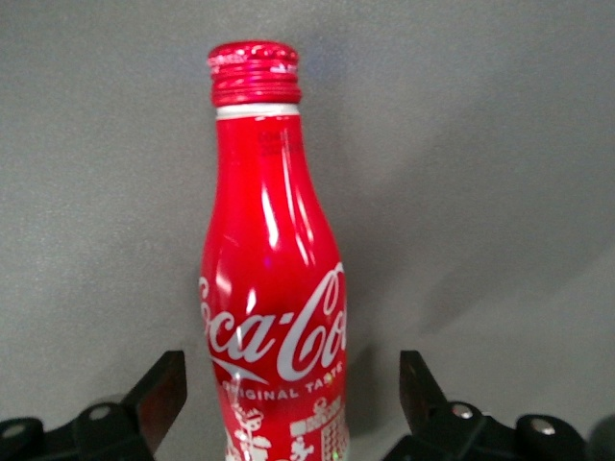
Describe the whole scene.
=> A red Coca-Cola bottle with a red cap lies against a plain grey surface. Two black gripper fingers reach in from the lower left and lower right, one on each side of the bottle. Soft shadows fall on the grey surface to the right.
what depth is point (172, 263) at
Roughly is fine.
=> 154 mm
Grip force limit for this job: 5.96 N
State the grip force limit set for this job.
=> 5.96 N
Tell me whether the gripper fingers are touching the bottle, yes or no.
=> No, there is a gap between the bottle and each finger.
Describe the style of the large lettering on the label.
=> White flowing script
